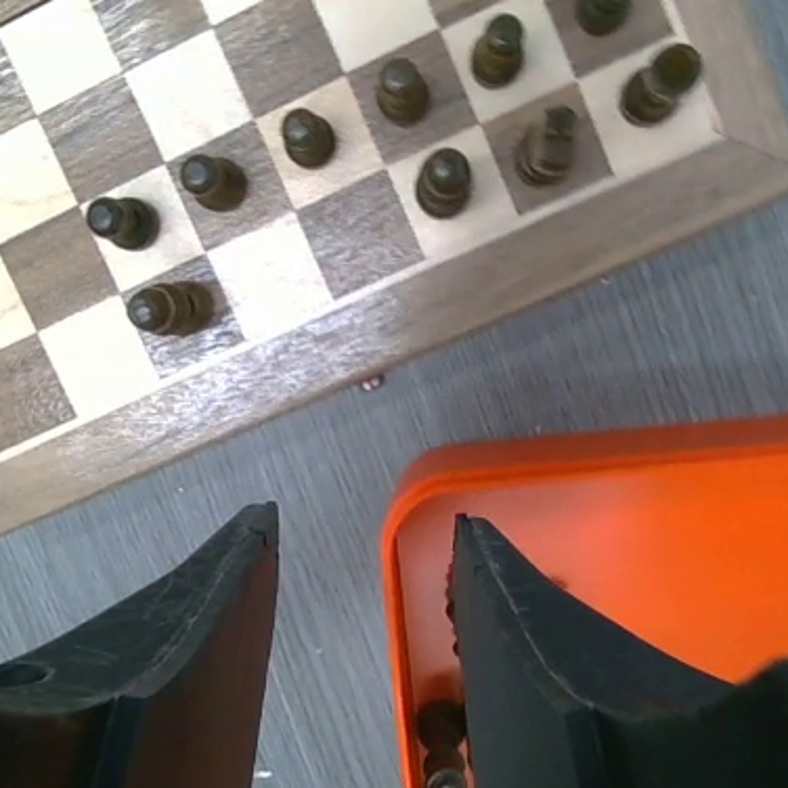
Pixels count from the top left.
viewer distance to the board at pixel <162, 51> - 9.7 inches
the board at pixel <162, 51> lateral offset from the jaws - 2.5 inches left
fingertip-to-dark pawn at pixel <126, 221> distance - 5.2 inches
